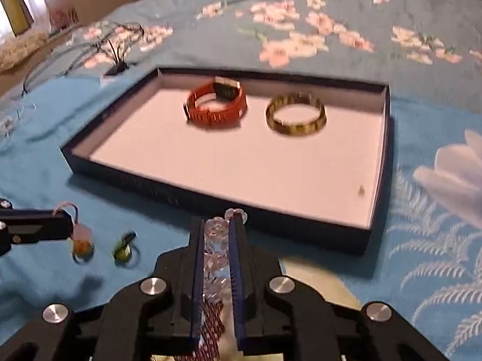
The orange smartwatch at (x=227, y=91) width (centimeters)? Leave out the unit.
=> 7.0
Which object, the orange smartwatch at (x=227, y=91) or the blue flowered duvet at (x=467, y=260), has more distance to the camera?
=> orange smartwatch
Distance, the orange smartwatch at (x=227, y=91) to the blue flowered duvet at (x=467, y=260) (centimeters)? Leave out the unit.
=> 29.7
